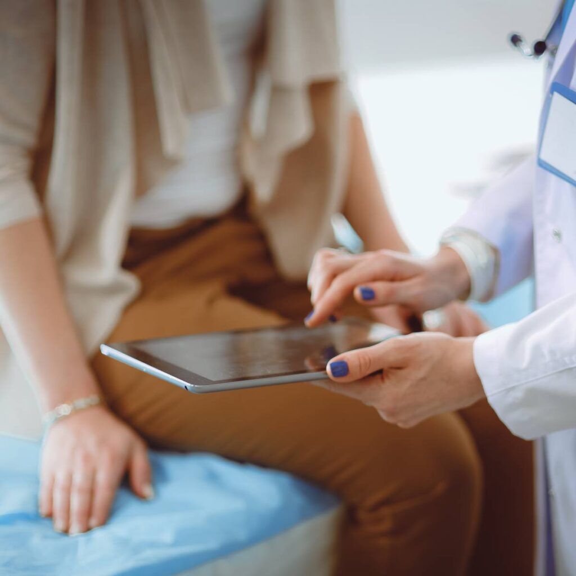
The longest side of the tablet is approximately 9 inches.
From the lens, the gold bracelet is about 32 inches away.
